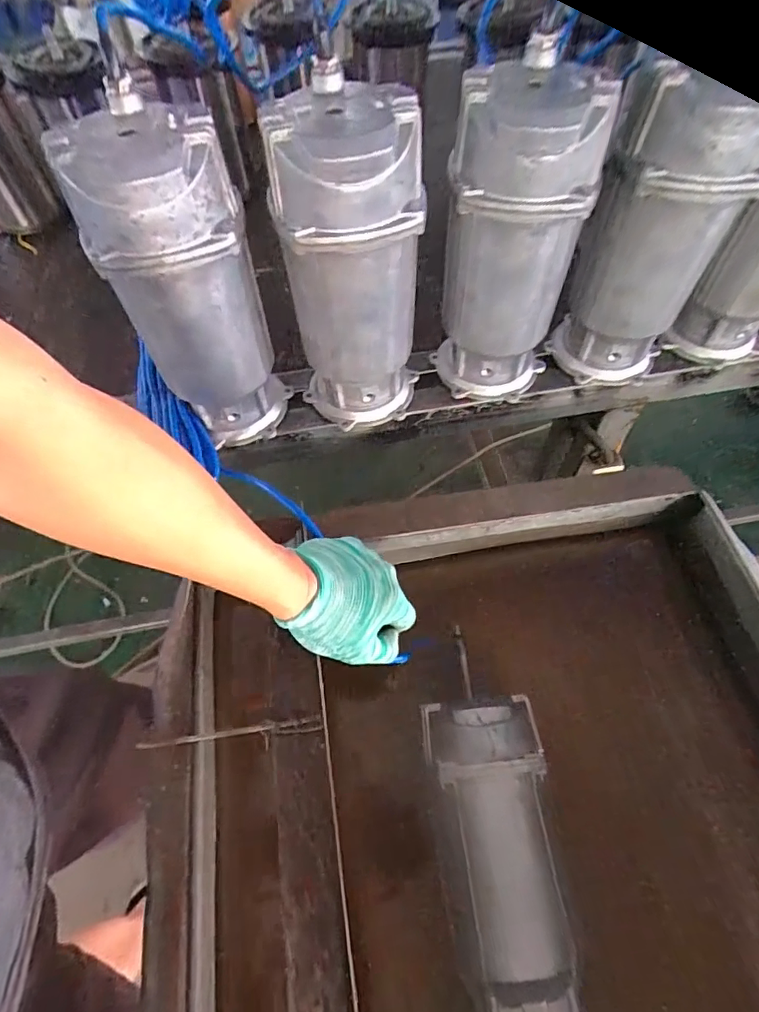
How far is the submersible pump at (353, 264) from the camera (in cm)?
49.6
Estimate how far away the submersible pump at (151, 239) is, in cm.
48.2
